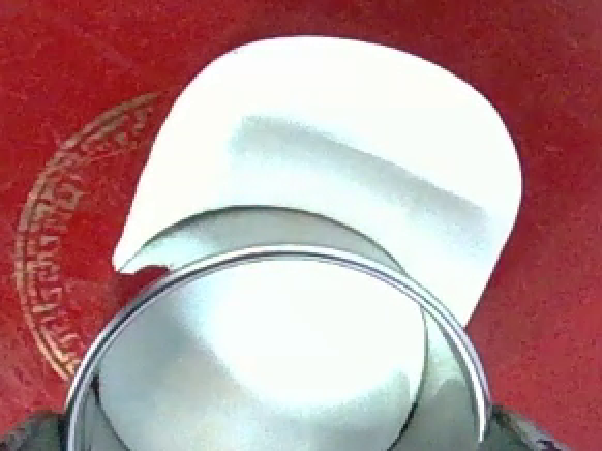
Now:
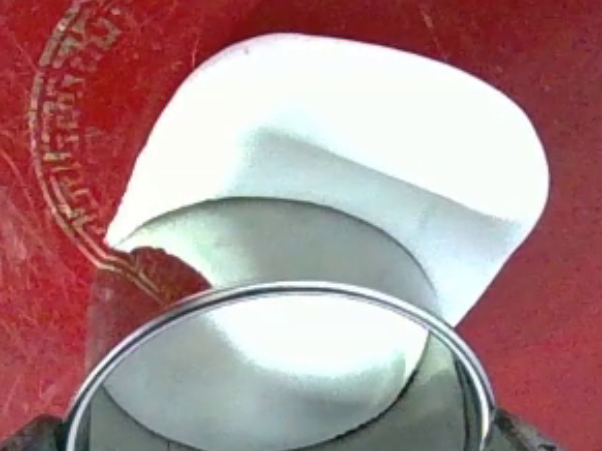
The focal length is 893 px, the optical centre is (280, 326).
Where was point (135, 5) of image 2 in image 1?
[91, 169]
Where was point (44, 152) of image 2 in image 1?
[33, 305]
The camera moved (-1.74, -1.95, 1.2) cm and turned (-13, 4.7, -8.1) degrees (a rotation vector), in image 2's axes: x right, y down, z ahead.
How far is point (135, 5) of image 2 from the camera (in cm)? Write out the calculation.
Match in image 1: (91, 169)
Lens distortion: small
With the camera's turn undone = (91, 169) rotated by (13, -4.7, 8.1) degrees = (38, -92)
Parallax in x = 38 - 135 = -97 px
Pixels from centre = 38 - 280 = -242 px
Depth = (focal length * move right - pixels from centre * move ahead) / parallax = (893 * (-1.74) - (-242) * 1.2) / (-97) = (-1553.82 - (-290.4)) / (-97) = -1263.42 / (-97) = 13.0 cm
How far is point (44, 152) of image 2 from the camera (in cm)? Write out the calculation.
Match in image 1: (33, 305)
Lens distortion: small
With the camera's turn undone = (33, 305) rotated by (13, -4.7, 8.1) degrees = (-38, 52)
Parallax in y = 52 - 152 = -100 px
Pixels from centre = 52 - 326 = -274 px
Depth = (focal length * move down - pixels from centre * move ahead) / parallax = (893 * (-1.95) - (-274) * 1.2) / (-100) = (-1741.35 - (-328.8)) / (-100) = -1412.55 / (-100) = 14.1 cm
